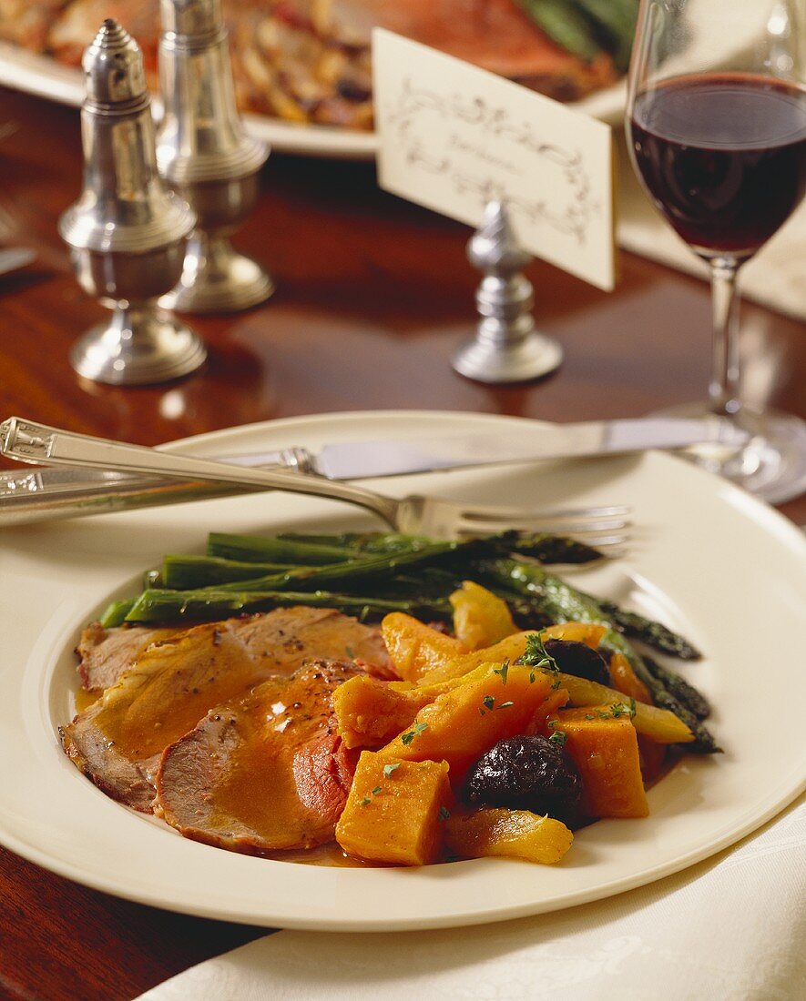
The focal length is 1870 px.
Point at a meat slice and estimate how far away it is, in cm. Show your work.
Location: (199, 689)
Edge pixels: (70, 754), (346, 617)
Span in the image = √((346 − 70)² + (754 − 617)²) = 308 px
True span ≈ 8.3 cm
Distance = focal length × true span ÷ span in the image = 1870 × 8.3 ÷ 308 = 50.4 cm
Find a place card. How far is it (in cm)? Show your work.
Location: (494, 154)
Edge pixels: (372, 62), (613, 237)
Span in the image = √((613 − 372)² + (237 − 62)²) = 298 px
True span ≈ 10.7 cm
Distance = focal length × true span ÷ span in the image = 1870 × 10.7 ÷ 298 = 67.1 cm
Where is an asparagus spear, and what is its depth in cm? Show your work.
Location: (496, 543)
Edge pixels: (278, 538), (598, 552)
Span in the image = √((598 − 278)² + (552 − 538)²) = 320 px
True span ≈ 9.9 cm
Distance = focal length × true span ÷ span in the image = 1870 × 9.9 ÷ 320 = 57.9 cm
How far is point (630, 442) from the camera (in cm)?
61.2
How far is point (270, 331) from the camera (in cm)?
72.9
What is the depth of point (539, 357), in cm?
69.8
